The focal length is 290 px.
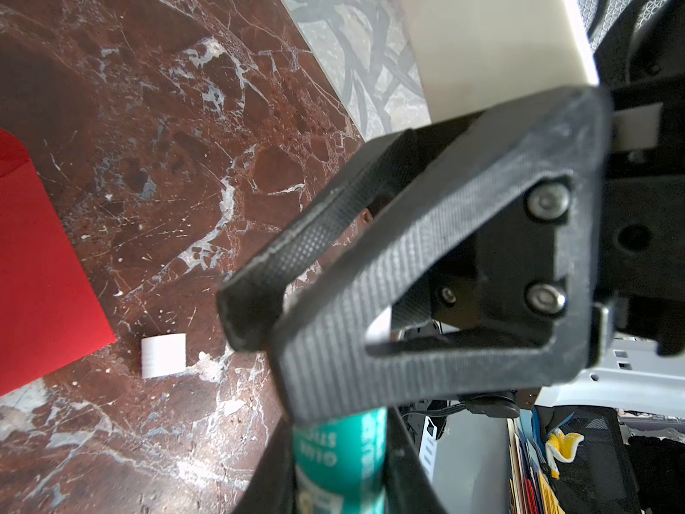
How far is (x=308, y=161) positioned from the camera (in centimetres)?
35.5

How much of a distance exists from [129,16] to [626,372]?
50.4 centimetres

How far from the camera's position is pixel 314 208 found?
78mm

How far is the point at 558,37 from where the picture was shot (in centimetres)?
6.5

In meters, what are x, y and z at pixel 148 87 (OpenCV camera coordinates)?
(-0.157, -0.128, 0.231)

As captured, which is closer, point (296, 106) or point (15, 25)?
point (15, 25)

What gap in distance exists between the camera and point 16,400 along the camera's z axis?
142mm

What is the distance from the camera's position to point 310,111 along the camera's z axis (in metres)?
0.385

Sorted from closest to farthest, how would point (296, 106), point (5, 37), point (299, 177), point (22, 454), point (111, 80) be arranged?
1. point (22, 454)
2. point (5, 37)
3. point (111, 80)
4. point (299, 177)
5. point (296, 106)

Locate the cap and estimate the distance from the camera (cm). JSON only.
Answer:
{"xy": [163, 356], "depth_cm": 17.3}

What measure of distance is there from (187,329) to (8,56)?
18.9 centimetres

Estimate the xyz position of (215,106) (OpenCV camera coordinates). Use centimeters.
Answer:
(-12.2, -13.6, 27.5)

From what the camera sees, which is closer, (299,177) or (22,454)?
(22,454)

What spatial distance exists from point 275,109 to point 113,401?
0.981 feet

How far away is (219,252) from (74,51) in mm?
161

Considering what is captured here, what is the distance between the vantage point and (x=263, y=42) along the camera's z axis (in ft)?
1.152

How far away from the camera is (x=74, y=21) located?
0.668ft

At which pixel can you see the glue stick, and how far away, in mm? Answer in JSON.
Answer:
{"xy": [338, 449], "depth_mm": 57}

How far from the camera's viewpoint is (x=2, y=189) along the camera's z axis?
0.503 ft
